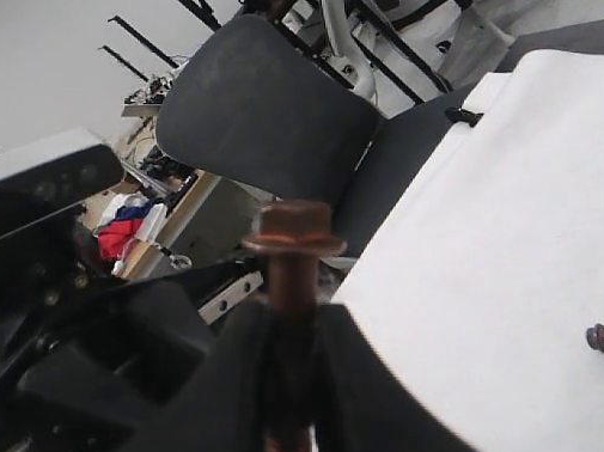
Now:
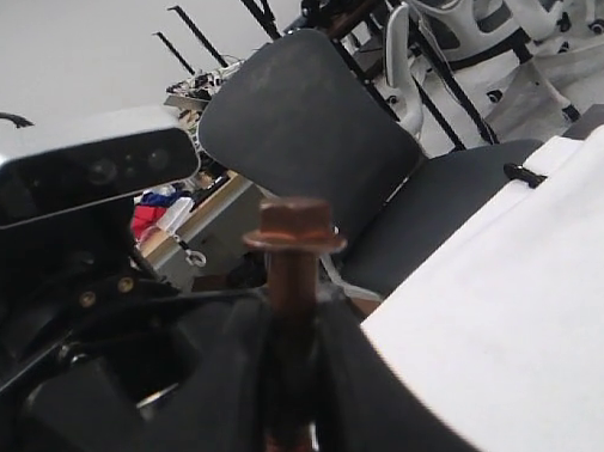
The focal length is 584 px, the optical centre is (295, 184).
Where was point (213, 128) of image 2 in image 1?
[171, 131]
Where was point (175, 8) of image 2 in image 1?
[114, 19]
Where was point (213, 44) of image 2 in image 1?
[160, 48]
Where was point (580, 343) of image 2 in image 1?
[532, 262]
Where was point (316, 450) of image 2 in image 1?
moved
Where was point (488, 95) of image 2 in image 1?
[438, 47]
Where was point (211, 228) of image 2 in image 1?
[192, 230]
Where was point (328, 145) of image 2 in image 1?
[287, 125]
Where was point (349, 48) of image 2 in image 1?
[294, 26]
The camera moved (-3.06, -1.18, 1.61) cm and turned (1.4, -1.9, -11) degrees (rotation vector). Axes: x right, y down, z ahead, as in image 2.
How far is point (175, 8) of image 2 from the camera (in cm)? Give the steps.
Same point in image 1: (114, 19)
Lens distortion: small
With the camera's turn undone = (114, 19) rotated by (-1.4, 1.9, 11) degrees = (169, 7)
Shift in x = 169 - 175 = -6 px, too small to triangulate
Depth by eye ≈ 390.1 cm
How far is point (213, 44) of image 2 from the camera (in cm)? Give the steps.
Same point in image 1: (160, 48)
Lens distortion: small
With the camera's turn undone = (160, 48) rotated by (-1.4, 1.9, 11) degrees = (207, 43)
Shift in x = 207 - 213 = -6 px, too small to triangulate
Depth by eye ≈ 401.3 cm
